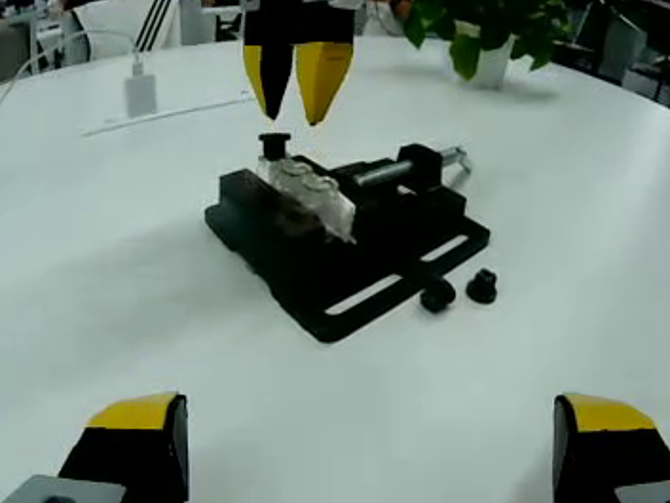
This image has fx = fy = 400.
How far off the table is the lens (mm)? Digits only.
149

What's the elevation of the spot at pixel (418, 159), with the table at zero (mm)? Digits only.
41

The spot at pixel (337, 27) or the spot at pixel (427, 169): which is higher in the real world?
spot at pixel (337, 27)

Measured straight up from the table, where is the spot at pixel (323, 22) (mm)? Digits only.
133

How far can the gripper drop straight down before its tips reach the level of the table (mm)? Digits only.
37

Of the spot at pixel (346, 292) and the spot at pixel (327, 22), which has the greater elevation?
spot at pixel (327, 22)

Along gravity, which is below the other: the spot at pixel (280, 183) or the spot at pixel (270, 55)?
spot at pixel (280, 183)

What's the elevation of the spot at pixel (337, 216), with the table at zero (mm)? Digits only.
42

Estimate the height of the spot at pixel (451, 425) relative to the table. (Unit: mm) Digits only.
0

